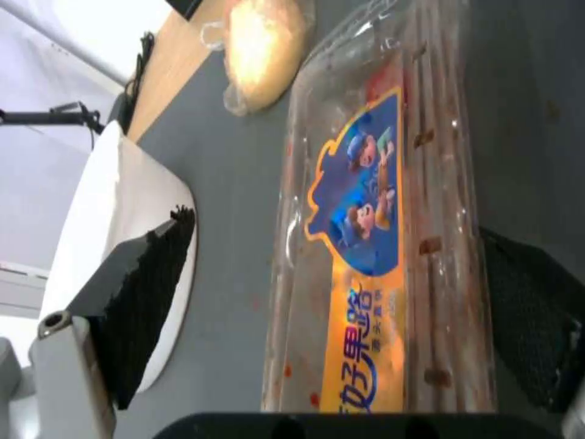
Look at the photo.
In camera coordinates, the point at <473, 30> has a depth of 6.2 in.
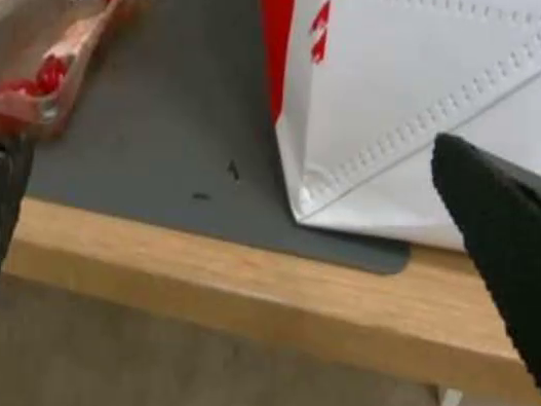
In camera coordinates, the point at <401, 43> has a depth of 8.7 in.
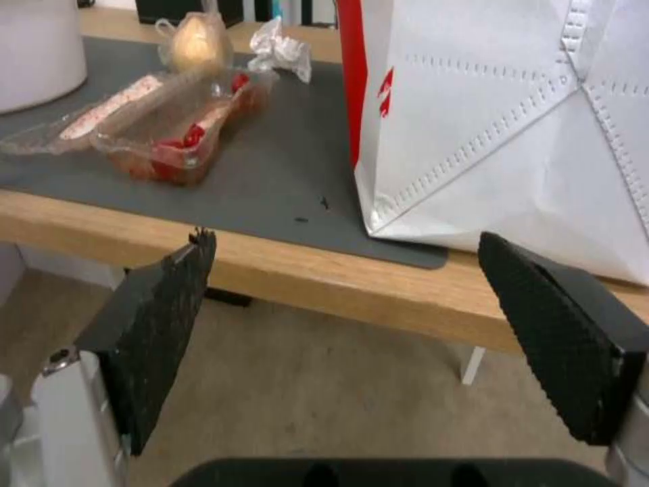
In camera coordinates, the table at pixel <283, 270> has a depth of 9.0 in.
